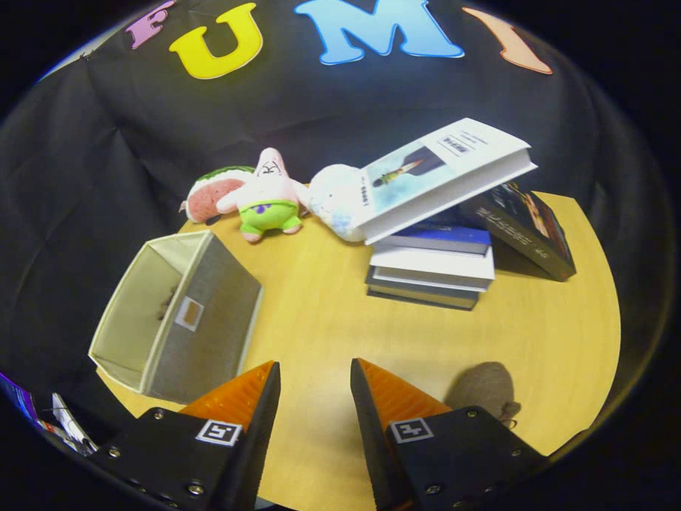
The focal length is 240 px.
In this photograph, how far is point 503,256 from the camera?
1.165 ft

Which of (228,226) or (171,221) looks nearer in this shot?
(228,226)

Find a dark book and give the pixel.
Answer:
(531, 232)

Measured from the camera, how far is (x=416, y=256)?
30.5cm

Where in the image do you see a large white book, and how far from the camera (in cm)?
[449, 172], 23.9 cm

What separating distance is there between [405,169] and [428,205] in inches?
3.14

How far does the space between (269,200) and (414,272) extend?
1.063 feet

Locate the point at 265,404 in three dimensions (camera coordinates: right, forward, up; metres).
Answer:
(-0.032, 0.087, -0.076)

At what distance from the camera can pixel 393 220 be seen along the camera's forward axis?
0.281 m

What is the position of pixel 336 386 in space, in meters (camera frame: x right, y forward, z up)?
(-0.001, 0.277, -0.196)

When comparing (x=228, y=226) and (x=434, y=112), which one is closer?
(x=434, y=112)

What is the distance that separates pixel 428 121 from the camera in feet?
1.639

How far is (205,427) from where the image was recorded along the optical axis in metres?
0.054

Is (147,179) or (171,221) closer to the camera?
(147,179)

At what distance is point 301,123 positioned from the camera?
57.9 cm

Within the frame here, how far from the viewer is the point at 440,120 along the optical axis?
1.597 ft

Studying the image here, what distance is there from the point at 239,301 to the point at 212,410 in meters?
0.303

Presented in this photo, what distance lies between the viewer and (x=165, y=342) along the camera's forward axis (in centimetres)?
20.4

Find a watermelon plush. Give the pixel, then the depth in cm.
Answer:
(210,192), 57.0 cm

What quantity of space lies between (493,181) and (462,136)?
0.349 ft
